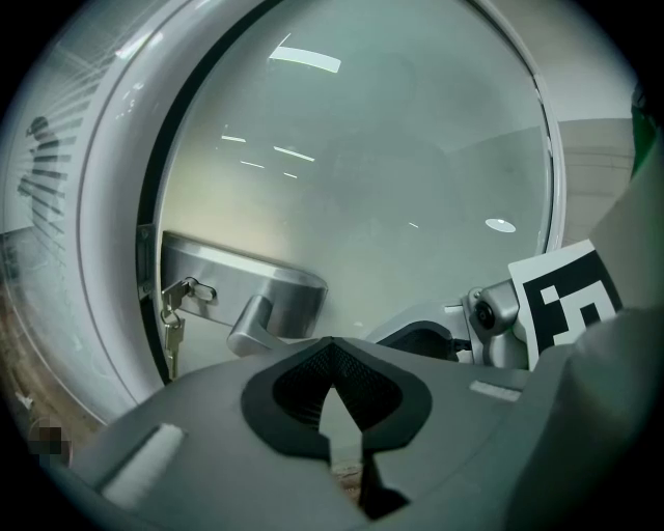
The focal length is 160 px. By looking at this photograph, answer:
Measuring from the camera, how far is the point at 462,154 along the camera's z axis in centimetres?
13.5

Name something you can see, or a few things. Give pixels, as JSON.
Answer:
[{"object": "plate", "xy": [234, 281]}]
